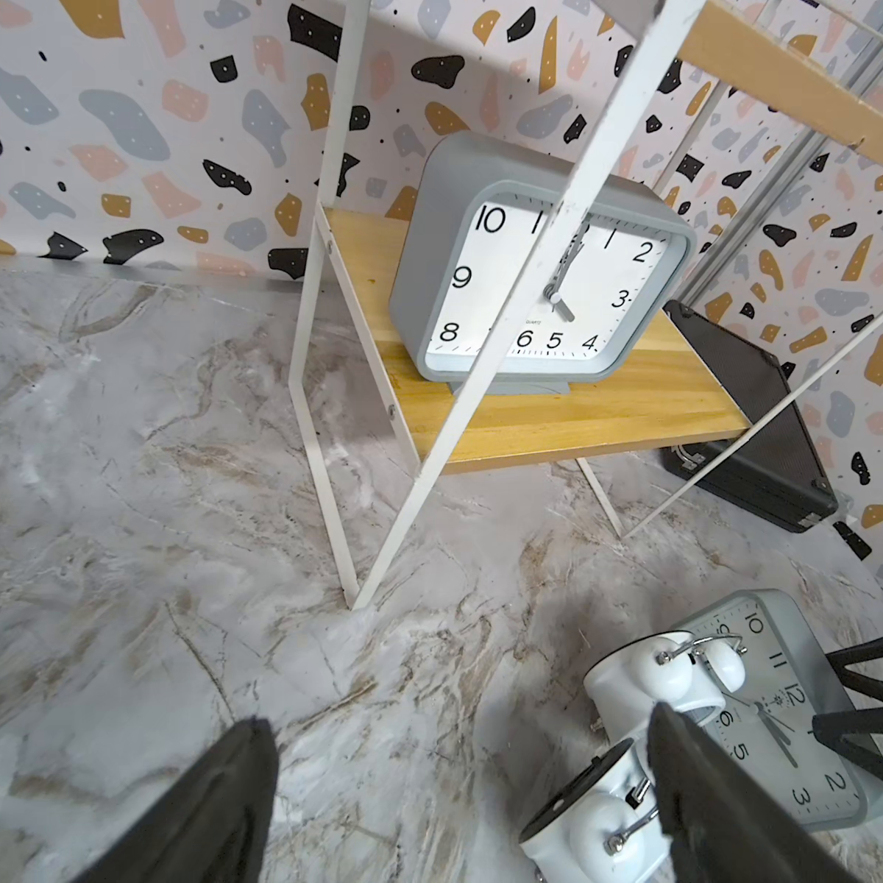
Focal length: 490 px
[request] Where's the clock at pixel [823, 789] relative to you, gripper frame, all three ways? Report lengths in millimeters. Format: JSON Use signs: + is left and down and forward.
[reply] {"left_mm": -239, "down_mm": 243, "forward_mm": 137}
